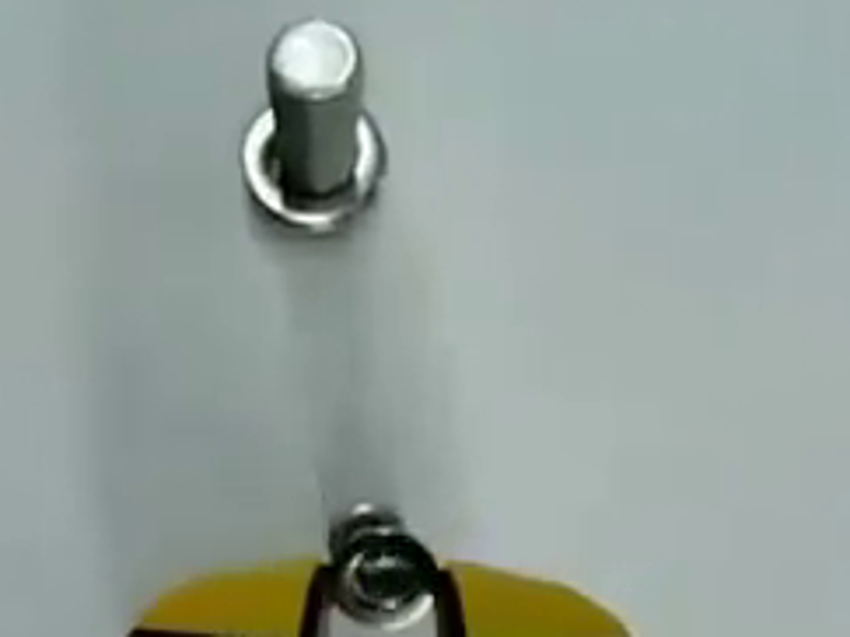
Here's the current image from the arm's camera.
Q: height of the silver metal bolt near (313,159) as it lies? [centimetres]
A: 6.6 centimeters
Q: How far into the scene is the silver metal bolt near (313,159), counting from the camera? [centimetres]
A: 15.7 centimeters
